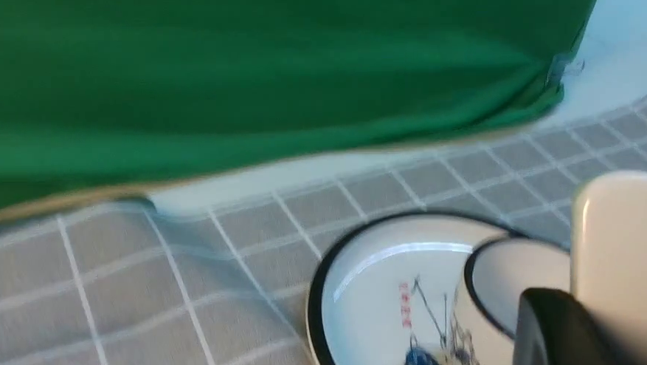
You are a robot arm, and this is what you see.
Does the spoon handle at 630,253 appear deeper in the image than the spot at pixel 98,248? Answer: Nope.
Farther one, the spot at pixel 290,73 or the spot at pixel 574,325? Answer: The spot at pixel 290,73, it's more distant.
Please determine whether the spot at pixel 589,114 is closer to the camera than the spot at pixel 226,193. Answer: Nope.
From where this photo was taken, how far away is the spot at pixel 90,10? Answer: I'd say 0.351 m.
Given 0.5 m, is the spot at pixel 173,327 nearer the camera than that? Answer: Yep.
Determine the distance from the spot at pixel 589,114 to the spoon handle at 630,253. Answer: I'd say 0.538 m.
